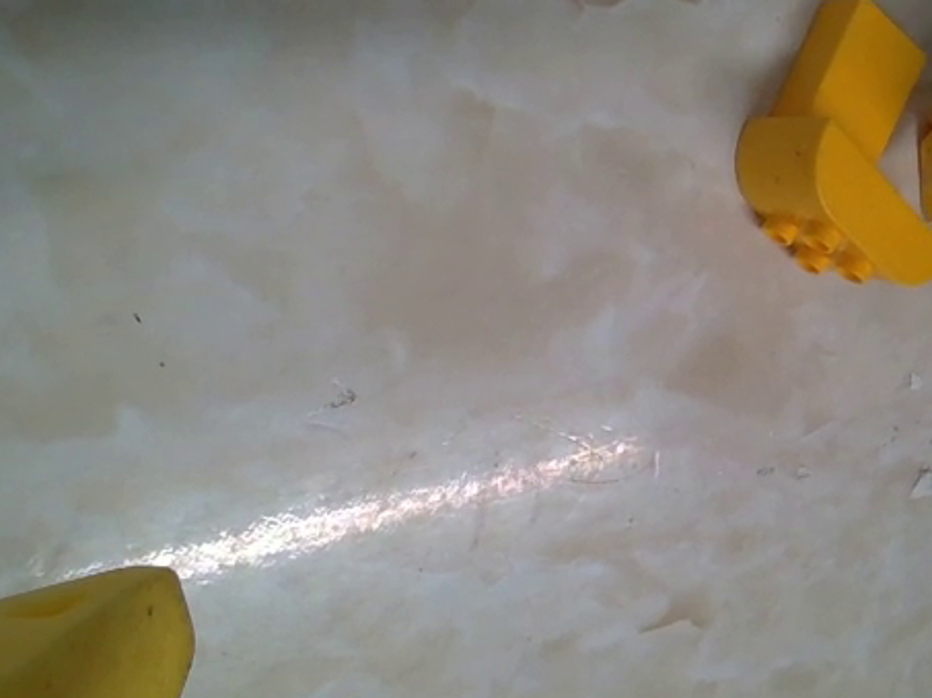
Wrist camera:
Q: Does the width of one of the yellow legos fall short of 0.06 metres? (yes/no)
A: Yes.
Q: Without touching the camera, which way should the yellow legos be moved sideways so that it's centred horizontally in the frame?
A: left
